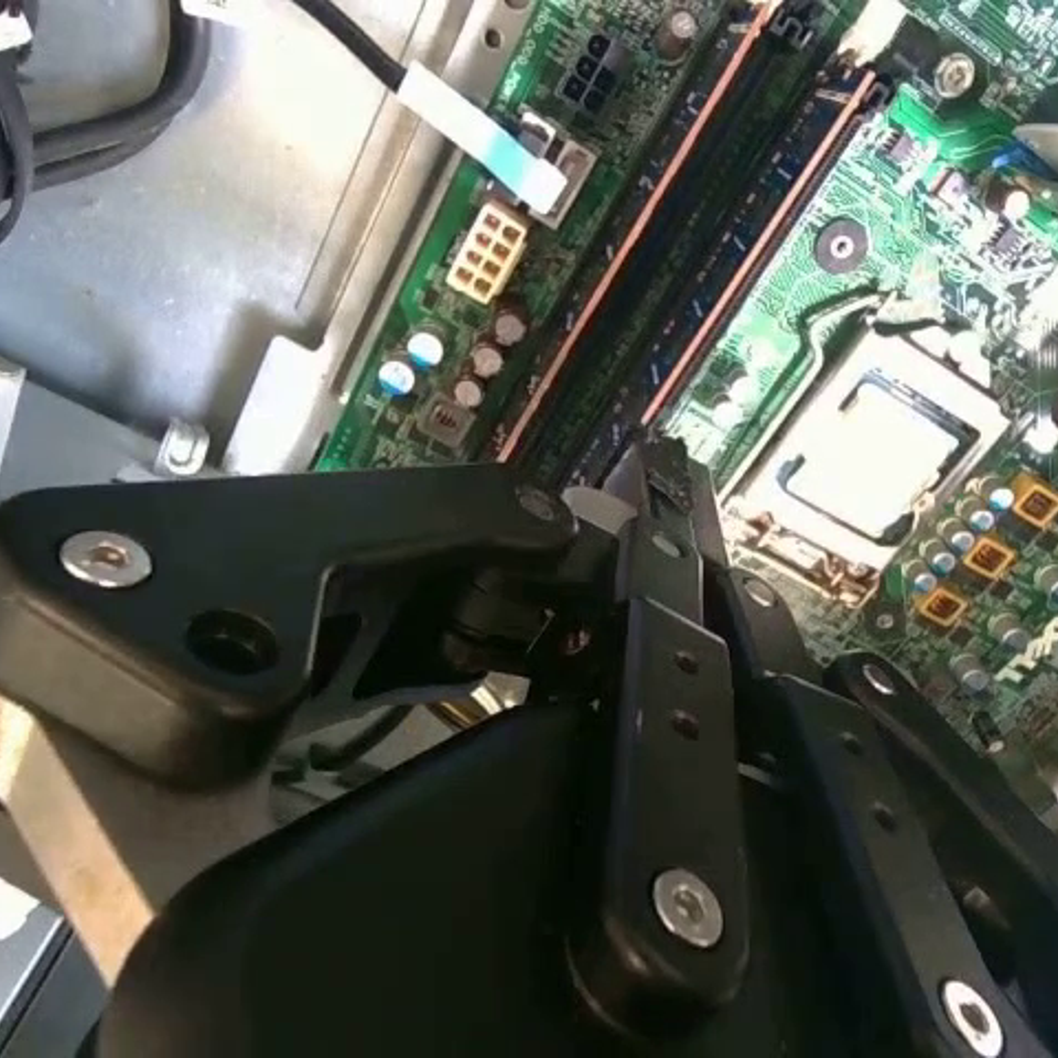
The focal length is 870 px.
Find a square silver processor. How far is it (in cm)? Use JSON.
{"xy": [895, 428], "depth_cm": 21.2}
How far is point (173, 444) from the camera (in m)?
0.205
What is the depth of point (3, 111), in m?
0.168
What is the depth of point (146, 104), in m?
0.184
